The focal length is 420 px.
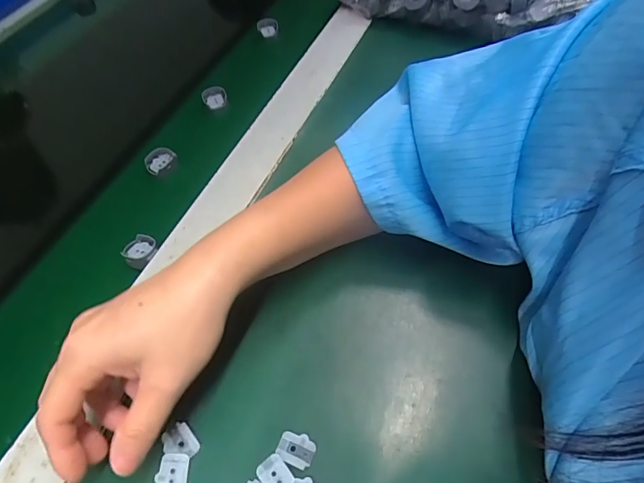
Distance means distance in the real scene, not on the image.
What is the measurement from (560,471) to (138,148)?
3.440 ft

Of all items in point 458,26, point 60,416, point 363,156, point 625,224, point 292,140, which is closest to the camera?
point 625,224

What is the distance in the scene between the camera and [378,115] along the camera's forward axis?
12.16 inches

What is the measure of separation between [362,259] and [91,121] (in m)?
0.891

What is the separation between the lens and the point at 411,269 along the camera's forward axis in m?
0.305

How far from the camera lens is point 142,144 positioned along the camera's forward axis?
1.017m

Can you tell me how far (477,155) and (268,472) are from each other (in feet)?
0.697

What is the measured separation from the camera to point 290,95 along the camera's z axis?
44.2 cm

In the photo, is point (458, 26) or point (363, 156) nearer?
point (363, 156)

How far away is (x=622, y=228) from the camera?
0.177 meters

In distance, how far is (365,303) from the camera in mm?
298

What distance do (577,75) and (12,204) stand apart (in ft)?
3.896

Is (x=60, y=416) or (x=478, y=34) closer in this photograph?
(x=60, y=416)

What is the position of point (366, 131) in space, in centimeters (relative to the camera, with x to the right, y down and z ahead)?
(3.1, -7.5, 29.0)

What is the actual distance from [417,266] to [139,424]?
0.657 ft

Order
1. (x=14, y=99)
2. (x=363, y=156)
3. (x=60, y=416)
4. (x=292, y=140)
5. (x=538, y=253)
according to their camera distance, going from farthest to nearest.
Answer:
(x=14, y=99) → (x=292, y=140) → (x=363, y=156) → (x=538, y=253) → (x=60, y=416)

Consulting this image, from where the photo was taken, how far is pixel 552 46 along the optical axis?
0.734 ft

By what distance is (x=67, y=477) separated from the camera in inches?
8.67

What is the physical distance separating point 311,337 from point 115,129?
2.916ft

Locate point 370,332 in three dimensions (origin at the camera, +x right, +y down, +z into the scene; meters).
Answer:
(0.033, 0.061, 0.286)

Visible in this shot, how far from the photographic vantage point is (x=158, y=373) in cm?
21.6

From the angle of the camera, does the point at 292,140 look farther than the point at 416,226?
Yes

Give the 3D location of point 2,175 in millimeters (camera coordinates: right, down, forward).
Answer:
(-730, -151, 966)
